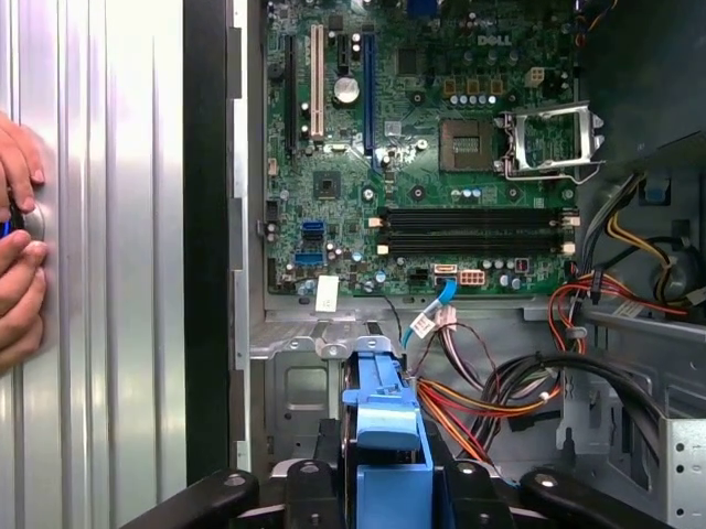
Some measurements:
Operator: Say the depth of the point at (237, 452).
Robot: 194 mm.
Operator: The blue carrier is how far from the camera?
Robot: 119 mm.
